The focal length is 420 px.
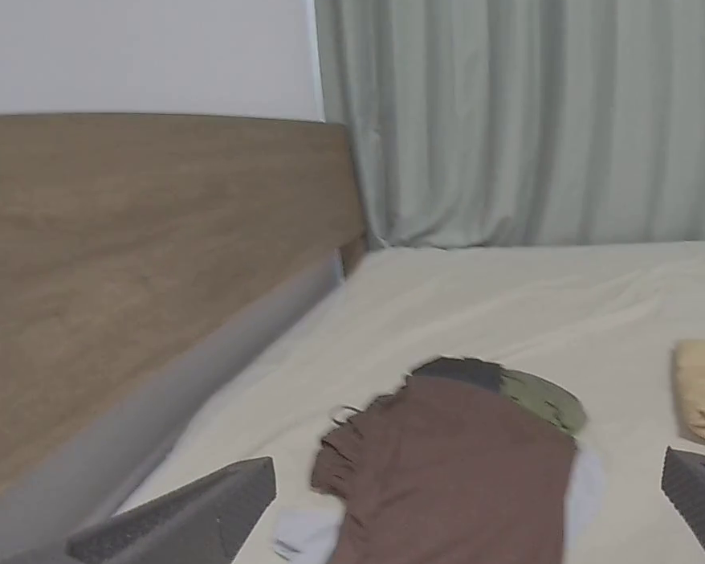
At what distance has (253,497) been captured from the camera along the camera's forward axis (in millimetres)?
95

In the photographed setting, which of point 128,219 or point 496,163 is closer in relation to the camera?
point 128,219

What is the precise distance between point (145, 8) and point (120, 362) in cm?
59.9

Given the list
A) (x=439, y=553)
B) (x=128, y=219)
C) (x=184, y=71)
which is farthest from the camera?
(x=184, y=71)

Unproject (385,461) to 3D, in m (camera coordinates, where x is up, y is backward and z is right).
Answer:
(-0.197, -0.443, 0.030)

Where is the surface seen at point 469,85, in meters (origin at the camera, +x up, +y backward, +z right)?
(0.658, -1.259, 0.367)

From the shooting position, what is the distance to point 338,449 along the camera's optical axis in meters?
0.495

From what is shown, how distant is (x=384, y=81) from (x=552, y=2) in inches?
24.97

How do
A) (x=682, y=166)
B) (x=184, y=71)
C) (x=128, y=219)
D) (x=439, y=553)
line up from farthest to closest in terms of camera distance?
1. (x=682, y=166)
2. (x=184, y=71)
3. (x=128, y=219)
4. (x=439, y=553)

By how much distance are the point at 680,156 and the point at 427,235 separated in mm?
960

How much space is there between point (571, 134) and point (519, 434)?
1138mm

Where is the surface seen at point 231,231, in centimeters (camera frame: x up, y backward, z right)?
(9.8, -84.2, -24.4)

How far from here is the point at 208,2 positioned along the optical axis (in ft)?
2.678

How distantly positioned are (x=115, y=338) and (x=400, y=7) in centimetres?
127.8

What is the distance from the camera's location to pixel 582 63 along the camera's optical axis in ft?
3.634

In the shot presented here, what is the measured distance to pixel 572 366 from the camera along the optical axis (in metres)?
0.622

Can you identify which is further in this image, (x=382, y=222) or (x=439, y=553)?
(x=382, y=222)

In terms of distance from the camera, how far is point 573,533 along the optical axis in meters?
0.343

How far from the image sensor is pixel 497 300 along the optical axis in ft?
3.062

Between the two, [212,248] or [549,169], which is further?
[549,169]

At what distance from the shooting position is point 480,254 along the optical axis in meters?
1.340

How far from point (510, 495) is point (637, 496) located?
15.3 cm

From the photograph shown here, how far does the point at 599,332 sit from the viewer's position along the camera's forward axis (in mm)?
704
